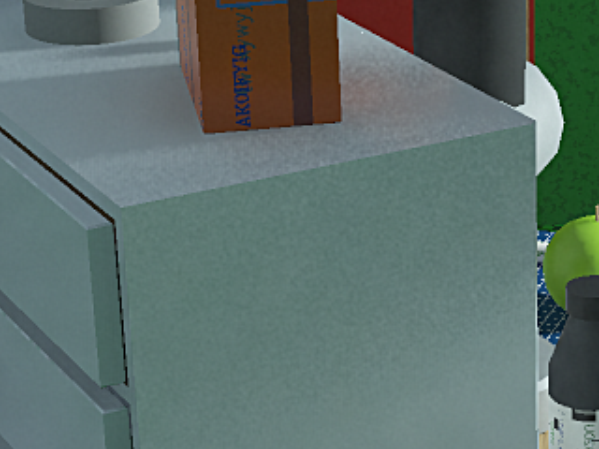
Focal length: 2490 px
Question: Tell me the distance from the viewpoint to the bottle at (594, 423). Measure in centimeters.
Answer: 127.4 cm

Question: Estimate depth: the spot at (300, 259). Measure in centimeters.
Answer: 110.5 cm

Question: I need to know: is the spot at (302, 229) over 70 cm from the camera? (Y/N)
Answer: Y

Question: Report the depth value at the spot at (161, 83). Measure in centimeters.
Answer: 121.7 cm

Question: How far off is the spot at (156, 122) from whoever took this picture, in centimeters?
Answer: 116.2 cm

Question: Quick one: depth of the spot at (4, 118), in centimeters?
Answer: 118.4 cm

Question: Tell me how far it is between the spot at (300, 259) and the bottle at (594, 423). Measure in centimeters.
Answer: 24.3 cm

